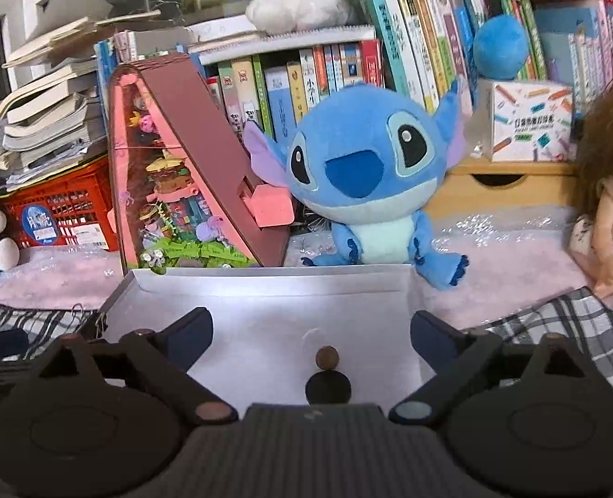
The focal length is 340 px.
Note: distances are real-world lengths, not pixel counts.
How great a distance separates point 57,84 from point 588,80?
668 mm

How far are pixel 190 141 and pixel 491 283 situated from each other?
314mm

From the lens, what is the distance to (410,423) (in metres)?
0.055

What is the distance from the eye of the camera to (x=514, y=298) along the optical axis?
0.917ft

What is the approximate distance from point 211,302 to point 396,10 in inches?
15.47

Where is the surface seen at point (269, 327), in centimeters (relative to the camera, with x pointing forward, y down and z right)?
(29.3, 6.8, -3.3)

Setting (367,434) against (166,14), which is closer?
(367,434)

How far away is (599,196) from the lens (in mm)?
280

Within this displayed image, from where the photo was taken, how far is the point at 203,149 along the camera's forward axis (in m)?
0.295

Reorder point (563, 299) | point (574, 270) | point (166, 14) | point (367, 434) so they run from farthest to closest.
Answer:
point (166, 14)
point (574, 270)
point (563, 299)
point (367, 434)

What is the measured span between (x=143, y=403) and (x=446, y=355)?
0.086 metres

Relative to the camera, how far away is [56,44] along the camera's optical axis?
306mm

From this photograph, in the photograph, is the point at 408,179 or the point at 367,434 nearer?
the point at 367,434

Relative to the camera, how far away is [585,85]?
0.920ft

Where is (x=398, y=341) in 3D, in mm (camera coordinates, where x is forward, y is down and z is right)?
(263, 76, 73)

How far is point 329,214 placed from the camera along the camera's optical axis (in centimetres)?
30.6

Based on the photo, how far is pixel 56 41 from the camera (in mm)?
298

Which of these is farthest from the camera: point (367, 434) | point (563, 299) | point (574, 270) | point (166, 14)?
point (166, 14)

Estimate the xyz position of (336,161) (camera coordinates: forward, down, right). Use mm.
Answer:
(261, -68, 24)

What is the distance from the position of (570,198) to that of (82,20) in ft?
2.264

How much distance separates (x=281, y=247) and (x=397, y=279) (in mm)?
130

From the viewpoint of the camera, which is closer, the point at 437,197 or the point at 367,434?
the point at 367,434

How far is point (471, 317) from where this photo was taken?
0.274 metres
